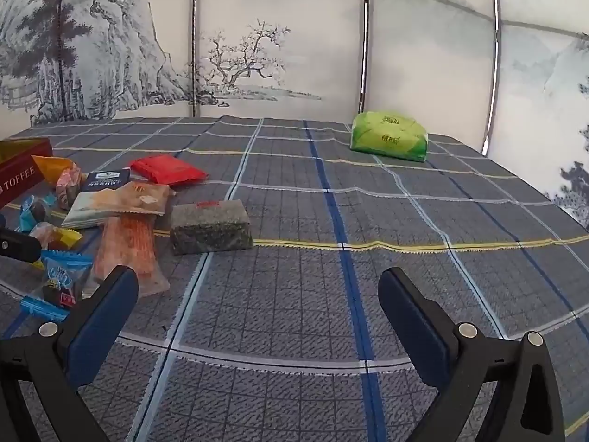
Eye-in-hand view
Question: Once the image is turned upside down by a half-turn rotation, is the grey block at (218, 227) on the left or right of the green tissue pack at (377, 132)?
Answer: Right.

Question: If a laser pointer's dot moved from the grey block at (218, 227) to the green tissue pack at (377, 132) on a screen displaying this picture, would it travel left or right?
Answer: Right.

Question: With equal real widths, which would appear wider in the image: the green tissue pack at (377, 132) or the grey block at (218, 227)?
Answer: The grey block.

Question: If a photographer sorted just the grey block at (218, 227) and the green tissue pack at (377, 132) into near and far layers, would the grey block at (218, 227) go in the background or the foreground?
Answer: The foreground.

